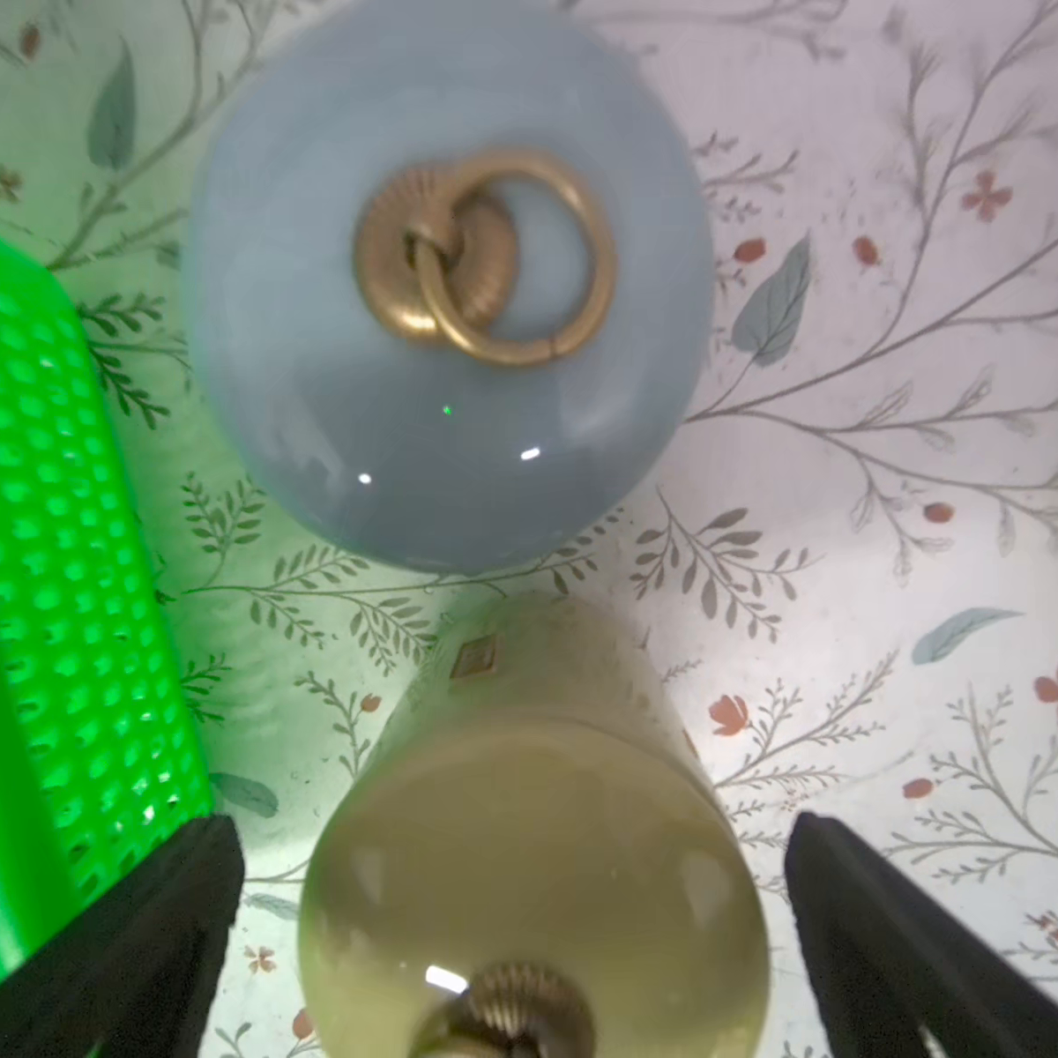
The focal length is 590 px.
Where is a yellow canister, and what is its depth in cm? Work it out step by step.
Position in the image: (534, 879)
Edge pixels: (326, 825), (731, 825)
Size in pixels = 731 − 326 = 405 px
Real size ≈ 6.4 cm
Depth = focal length × real size / size in pixels = 590 × 6.4 / 405 = 9.3 cm
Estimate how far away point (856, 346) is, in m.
0.166
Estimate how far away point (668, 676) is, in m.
0.179
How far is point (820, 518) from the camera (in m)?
0.172
